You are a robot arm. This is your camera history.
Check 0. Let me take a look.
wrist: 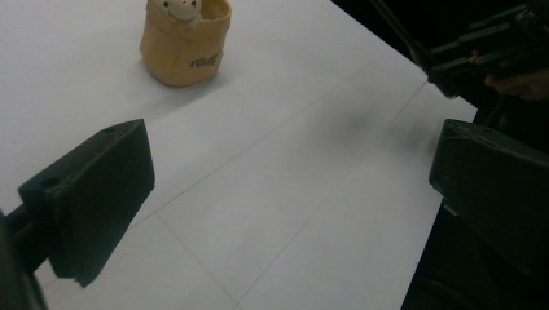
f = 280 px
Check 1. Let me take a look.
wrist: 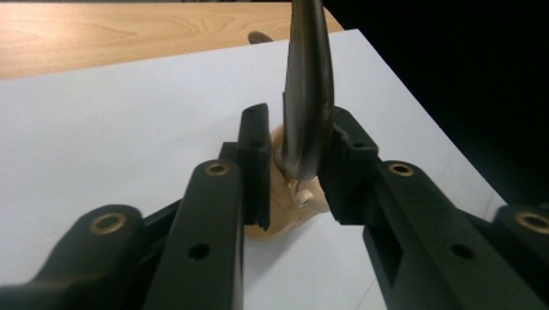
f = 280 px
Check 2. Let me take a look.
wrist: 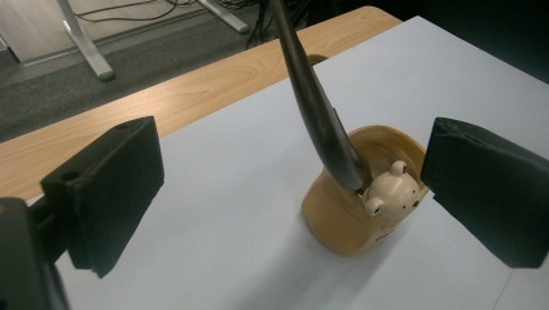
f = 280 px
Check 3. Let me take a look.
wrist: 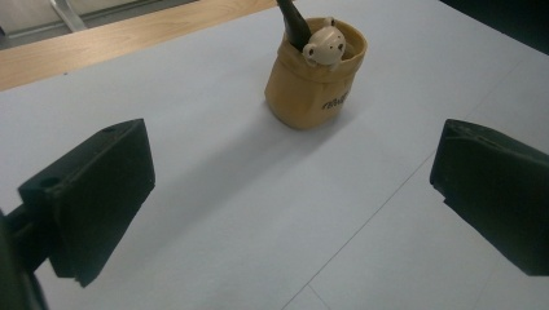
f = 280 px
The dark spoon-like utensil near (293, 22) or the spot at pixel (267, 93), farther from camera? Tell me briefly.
The spot at pixel (267, 93) sits farther back.

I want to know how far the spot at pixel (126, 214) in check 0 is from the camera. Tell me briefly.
0.074 meters.

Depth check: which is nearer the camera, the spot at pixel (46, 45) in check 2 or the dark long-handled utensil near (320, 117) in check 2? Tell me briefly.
Looks like the dark long-handled utensil near (320, 117) in check 2.

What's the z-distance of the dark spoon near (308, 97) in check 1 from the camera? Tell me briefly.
It's roughly 0.082 meters from the lens.

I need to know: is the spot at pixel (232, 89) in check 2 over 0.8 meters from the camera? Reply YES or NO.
NO

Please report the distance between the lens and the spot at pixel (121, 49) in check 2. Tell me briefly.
Around 1.374 meters.

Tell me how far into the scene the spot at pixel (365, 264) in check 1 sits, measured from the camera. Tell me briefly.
Looks like 0.279 meters.

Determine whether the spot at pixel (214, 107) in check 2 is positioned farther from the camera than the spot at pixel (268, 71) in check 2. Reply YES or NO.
NO

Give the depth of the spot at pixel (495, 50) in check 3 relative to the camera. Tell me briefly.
Roughly 0.439 meters.

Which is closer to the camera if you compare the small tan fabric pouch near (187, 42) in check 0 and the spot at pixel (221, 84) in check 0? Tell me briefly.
The closer one is the small tan fabric pouch near (187, 42) in check 0.

